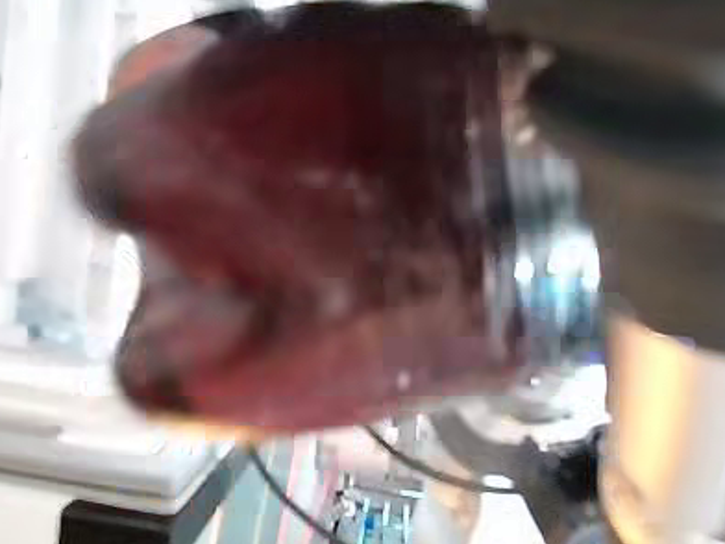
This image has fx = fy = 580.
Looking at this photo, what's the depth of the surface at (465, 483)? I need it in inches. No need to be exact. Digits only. 8
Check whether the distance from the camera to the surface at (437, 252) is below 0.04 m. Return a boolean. false
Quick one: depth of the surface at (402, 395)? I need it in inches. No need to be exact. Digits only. 3
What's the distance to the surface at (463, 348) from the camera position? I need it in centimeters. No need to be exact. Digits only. 8
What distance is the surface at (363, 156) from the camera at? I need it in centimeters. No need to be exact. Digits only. 8
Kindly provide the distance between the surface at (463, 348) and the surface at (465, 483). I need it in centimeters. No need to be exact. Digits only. 15
